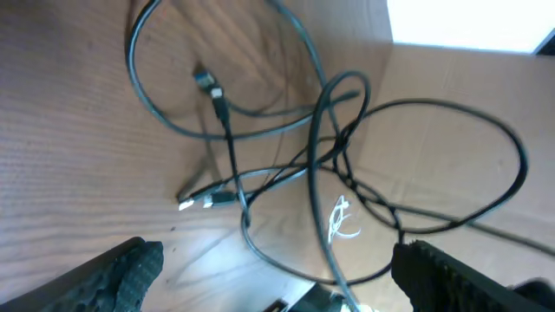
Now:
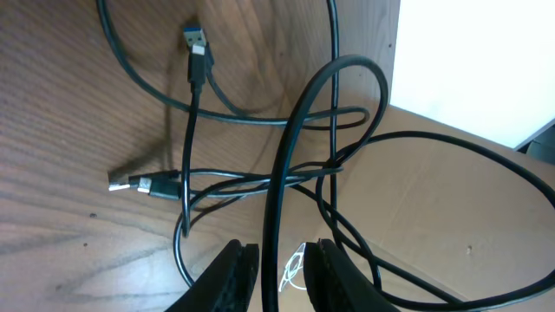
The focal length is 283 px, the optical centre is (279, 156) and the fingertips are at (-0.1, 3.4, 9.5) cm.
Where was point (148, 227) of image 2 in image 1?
[212, 225]
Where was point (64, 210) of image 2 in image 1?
[155, 231]
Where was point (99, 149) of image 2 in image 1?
[164, 184]
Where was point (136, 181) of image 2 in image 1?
[198, 197]
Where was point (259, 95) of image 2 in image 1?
[266, 94]
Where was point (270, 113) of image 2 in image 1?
[279, 104]
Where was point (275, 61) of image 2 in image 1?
[271, 61]
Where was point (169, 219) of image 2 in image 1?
[223, 215]
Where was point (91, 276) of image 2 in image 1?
[184, 268]
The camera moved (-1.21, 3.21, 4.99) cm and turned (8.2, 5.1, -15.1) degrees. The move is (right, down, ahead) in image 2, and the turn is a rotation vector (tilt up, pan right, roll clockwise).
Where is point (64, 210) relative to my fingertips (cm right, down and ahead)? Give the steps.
In image 1: (155, 231)
Lens distortion: small
With the camera's turn undone = (155, 231) rotated by (-8.2, -5.1, 15.1) degrees = (95, 238)
Parallax in x = 95 - 64 = 31 px
Pixels from centre = 95 - 279 = -184 px
Depth = (focal length · move right - pixels from centre · move ahead) / parallax = (283 · (-1.21) - (-184) · 4.99) / 31 = (-342.43 - (-918.16)) / 31 = 575.73 / 31 = 18.6 cm
Right of the camera ≈ -14.4 cm
Down from the camera ≈ 3.6 cm
Offset = (right, down, depth) - fingertips = (-14.4, 3.6, 18.6) - (-0.1, 3.4, 9.5) = (-14.3, 0.2, 9.1) cm
If I closed now, would that point be between the fingertips? no
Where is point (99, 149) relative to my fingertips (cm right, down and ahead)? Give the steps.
In image 1: (164, 184)
Lens distortion: small
With the camera's turn undone = (164, 184) rotated by (-8.2, -5.1, 15.1) degrees = (122, 191)
Parallax in y = 191 - 149 = 42 px
Pixels from centre = 191 - 156 = 35 px
Depth = (focal length · move down - pixels from centre · move ahead) / parallax = (283 · 3.21 - 35 · 4.99) / 42 = (908.43 - 174.65) / 42 = 733.78 / 42 = 17.5 cm
Right of the camera ≈ -11.3 cm
Down from the camera ≈ -0.4 cm
Offset = (right, down, depth) - fingertips = (-11.3, -0.4, 17.5) - (-0.1, 3.4, 9.5) = (-11.2, -3.8, 8.0) cm
If I closed now, would that point be between the fingertips? no
